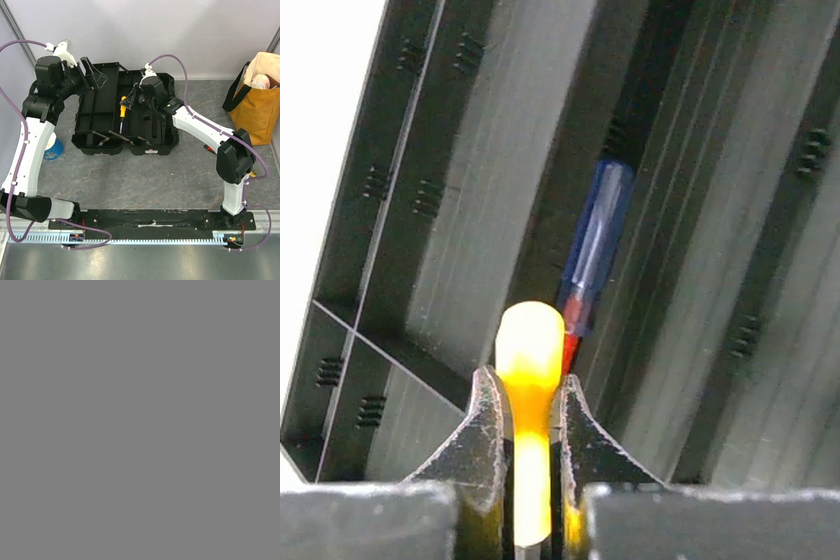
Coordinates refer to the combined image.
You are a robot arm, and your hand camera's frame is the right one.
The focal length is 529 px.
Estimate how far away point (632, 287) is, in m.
0.236
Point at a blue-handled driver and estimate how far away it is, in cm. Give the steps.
Position in the image: (598, 228)
Edges: (563, 350), (619, 163)
Size in the image = √((619 - 563)² + (350 - 163)²) = 195 px
Actual size ≈ 8.9 cm
Depth = focal length · actual size / size in the image = 529 · 8.9 / 195 = 24.1 cm
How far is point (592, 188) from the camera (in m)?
0.237
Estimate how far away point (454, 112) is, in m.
0.250
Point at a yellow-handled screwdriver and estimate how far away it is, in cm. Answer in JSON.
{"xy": [529, 352], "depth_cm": 13.0}
